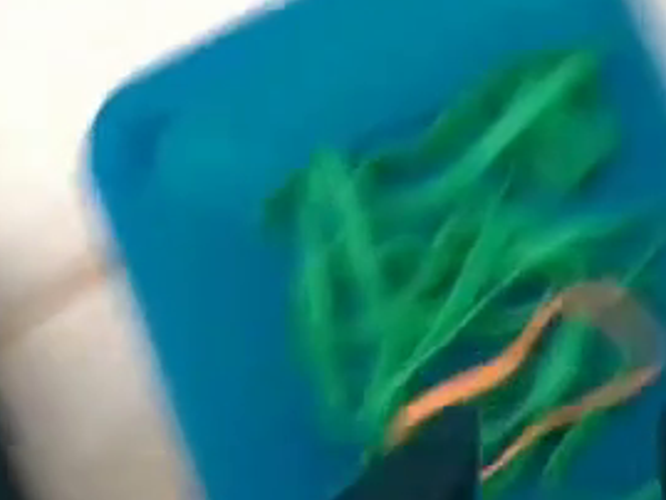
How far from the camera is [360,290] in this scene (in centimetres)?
22.6

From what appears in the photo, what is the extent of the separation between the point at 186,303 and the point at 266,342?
1.09 inches

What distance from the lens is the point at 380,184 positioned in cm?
23.0

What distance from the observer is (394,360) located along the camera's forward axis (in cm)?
22.1

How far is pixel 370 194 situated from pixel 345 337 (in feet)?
0.134

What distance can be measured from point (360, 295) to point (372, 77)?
5.9 cm

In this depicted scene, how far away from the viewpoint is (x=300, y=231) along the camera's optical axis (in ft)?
0.771

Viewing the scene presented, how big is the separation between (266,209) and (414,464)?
161mm

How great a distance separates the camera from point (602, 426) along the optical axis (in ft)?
0.666

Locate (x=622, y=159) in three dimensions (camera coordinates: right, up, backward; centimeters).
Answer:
(7.7, 2.4, -20.6)

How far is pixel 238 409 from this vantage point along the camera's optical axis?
201 mm

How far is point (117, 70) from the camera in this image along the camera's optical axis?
10.90 inches

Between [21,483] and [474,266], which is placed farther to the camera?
[21,483]

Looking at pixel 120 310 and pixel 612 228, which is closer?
pixel 612 228

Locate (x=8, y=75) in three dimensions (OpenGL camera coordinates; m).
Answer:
(-0.104, 0.057, -0.293)

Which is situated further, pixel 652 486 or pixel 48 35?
pixel 48 35

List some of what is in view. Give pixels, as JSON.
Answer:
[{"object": "blue basket", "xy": [211, 422]}]

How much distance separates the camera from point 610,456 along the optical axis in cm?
20.2
